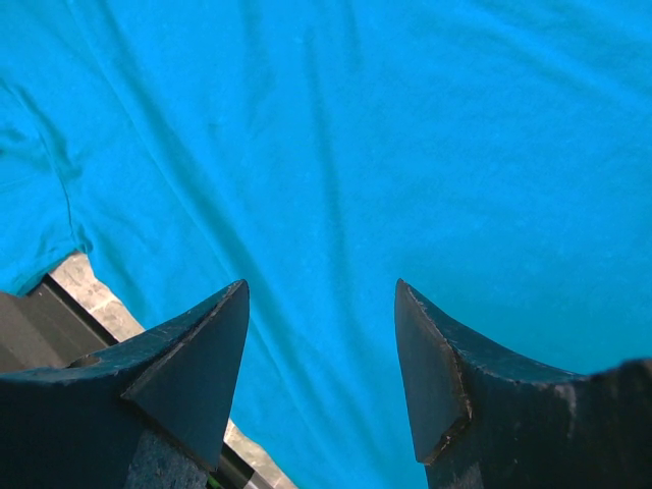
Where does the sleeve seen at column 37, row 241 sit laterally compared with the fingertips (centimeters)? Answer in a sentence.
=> Relative to the jaws, the side-to-side position of the sleeve seen at column 37, row 241 is 21.9 cm left.
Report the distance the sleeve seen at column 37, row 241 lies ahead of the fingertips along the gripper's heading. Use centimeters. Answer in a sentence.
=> The fingertips would draw level with the sleeve seen at column 37, row 241 after a forward move of 10.8 cm.
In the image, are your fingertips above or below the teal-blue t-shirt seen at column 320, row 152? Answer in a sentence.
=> The fingertips appear below the teal-blue t-shirt seen at column 320, row 152 in the image.
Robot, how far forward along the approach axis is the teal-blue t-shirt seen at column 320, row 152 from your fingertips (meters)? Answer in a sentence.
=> In the gripper's forward direction, the gap from the tips to the teal-blue t-shirt seen at column 320, row 152 measures 0.123 m.
